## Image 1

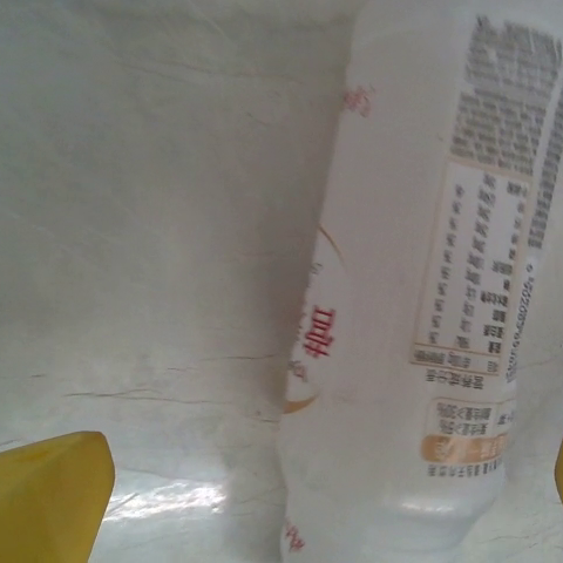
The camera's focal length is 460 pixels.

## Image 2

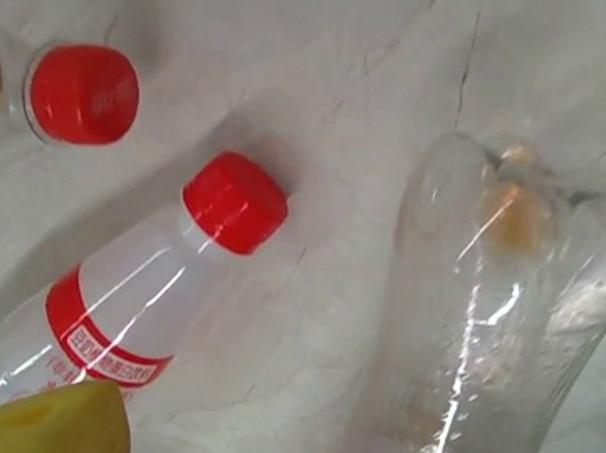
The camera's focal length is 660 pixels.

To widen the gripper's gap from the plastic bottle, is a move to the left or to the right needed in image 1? Left
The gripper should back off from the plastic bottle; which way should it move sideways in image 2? Right
